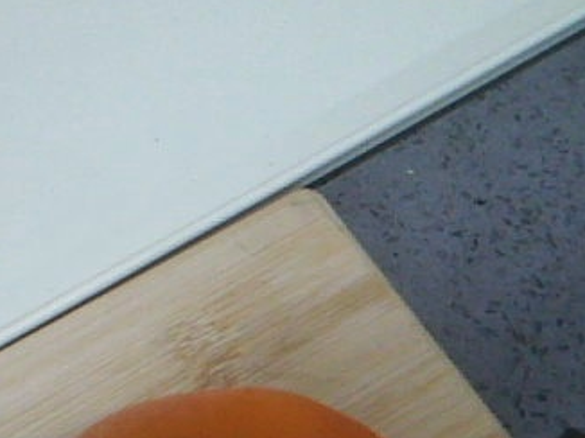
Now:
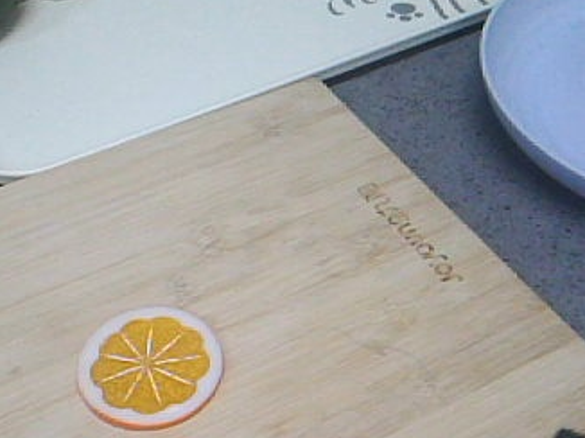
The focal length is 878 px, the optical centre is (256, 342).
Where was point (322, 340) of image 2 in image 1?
out of view
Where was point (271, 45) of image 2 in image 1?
[211, 66]
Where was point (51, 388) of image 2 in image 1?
out of view
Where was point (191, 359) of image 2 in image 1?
out of view
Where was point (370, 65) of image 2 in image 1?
[422, 116]
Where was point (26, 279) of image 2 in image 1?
out of view
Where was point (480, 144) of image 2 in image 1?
out of view
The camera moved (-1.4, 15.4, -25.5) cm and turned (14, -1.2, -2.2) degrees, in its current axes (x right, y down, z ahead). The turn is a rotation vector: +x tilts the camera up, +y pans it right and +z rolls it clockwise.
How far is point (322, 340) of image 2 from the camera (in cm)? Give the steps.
In image 1: out of view, so can't triangulate
Depth ≈ 35.8 cm
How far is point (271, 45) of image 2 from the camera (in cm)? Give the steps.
In image 1: (211, 66)
Lens distortion: small
Without the rotation = (211, 66) rotated by (-14, 1.2, 2.2) degrees = (237, 288)
Shift in y = 288 - 45 = 243 px
Pixels from centre = 288 - 342 = -54 px
Depth = (focal length * move down - pixels from centre * move ahead) / shift = (878 * 15.4 - (-54) * (-25.5)) / 243 = (13521.2 - 1377) / 243 = 12144.2 / 243 = 50.0 cm
